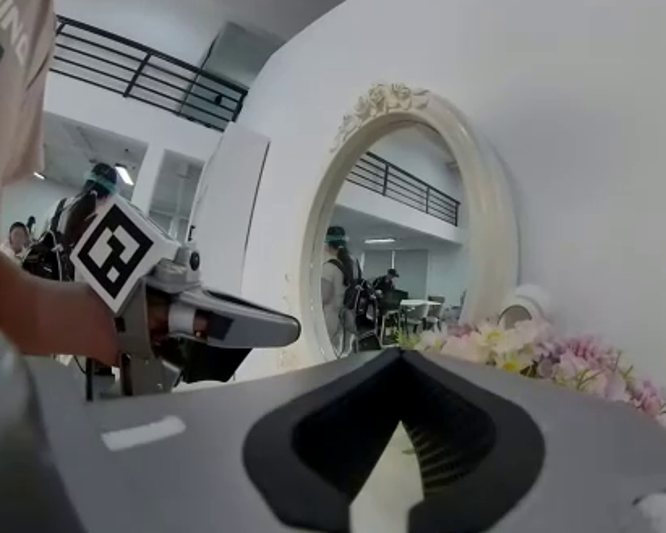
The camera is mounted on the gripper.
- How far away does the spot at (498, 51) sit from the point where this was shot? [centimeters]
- around 25.3 cm
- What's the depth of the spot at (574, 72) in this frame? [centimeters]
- around 16.2 cm
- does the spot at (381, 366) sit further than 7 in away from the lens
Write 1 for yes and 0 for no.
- 0
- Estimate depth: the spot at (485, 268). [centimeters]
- around 24.5 cm
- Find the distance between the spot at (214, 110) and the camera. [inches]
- around 155.9 in
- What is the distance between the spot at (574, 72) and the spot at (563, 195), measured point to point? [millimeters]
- around 194 mm
